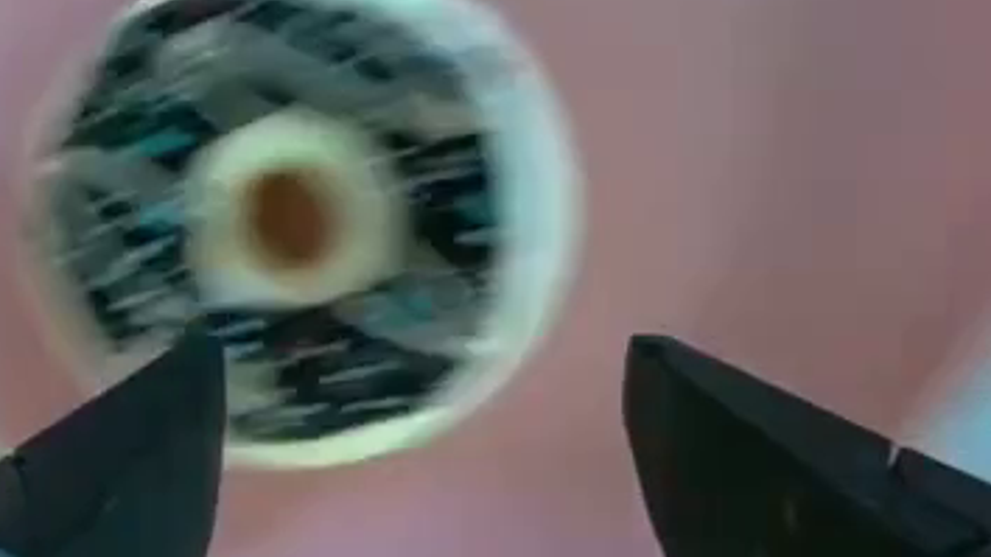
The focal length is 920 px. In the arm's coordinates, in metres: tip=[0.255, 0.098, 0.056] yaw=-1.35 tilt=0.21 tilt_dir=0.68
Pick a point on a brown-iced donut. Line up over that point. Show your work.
Brown-iced donut: at (295, 211)
Where the gripper would land: (449, 309)
Error right in the picture ~ -0.025 m
Error up in the picture ~ 0.015 m
Picture right, in the arm's axes = (cos(yaw), sin(yaw)) = (cos(-1.35), sin(-1.35)) = (0.219, -0.976)
Picture up, in the arm's axes = (-sin(yaw), cos(yaw)) = (0.976, 0.219)
Move = error right * picture right + error up * picture up = -0.025 * (0.219, -0.976) + 0.015 * (0.976, 0.219) = (0.009, 0.028) m
New position = tip + move = (0.255, 0.098) + (0.009, 0.028) = (0.264, 0.126) m
Distance to move = sqrt(0.009**2 + 0.028**2) = 0.029 m
Already lined up (within 0.02 m)? 0.029 >= 0.02, so no
